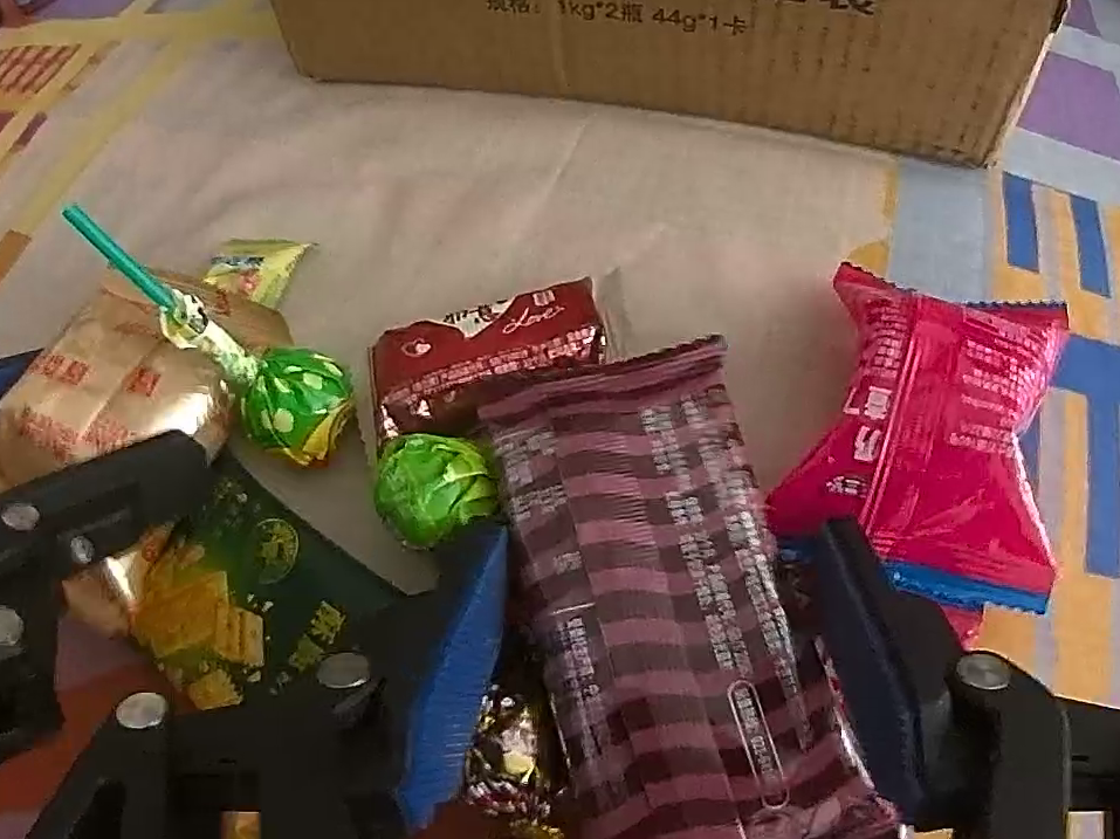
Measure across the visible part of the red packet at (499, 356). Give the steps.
Actual size ≈ 5.0 cm
Edges: (372, 392), (604, 328)
Size in pixels = √((604 − 372)² + (392 − 328)²) = 241 px
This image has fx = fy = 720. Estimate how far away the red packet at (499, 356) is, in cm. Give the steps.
Depth = focal length × actual size / size in pixels = 720 × 5.0 / 241 = 14.9 cm
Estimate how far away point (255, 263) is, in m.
0.16
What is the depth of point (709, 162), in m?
0.19
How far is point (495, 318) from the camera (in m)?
0.14
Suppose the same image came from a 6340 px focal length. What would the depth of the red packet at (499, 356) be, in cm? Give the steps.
Depth = focal length × actual size / size in pixels = 6340 × 5.0 / 241 = 131.5 cm
